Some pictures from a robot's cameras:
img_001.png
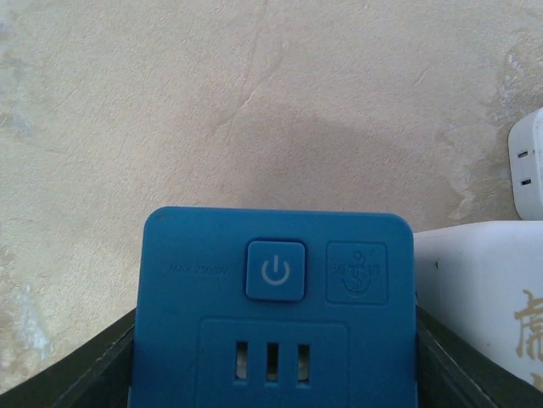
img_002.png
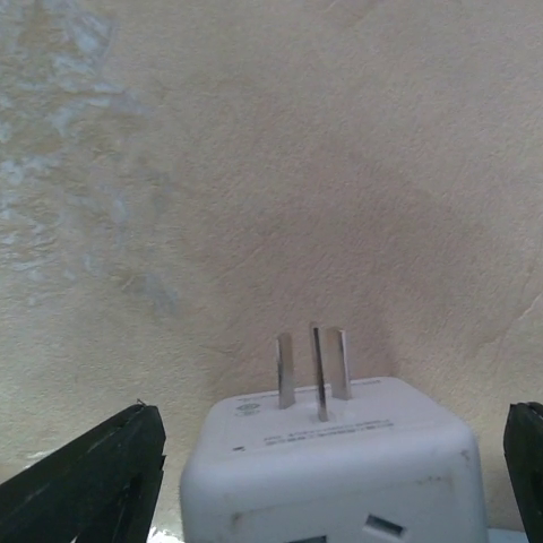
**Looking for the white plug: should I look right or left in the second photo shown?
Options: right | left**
right

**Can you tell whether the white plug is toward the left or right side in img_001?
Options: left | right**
right

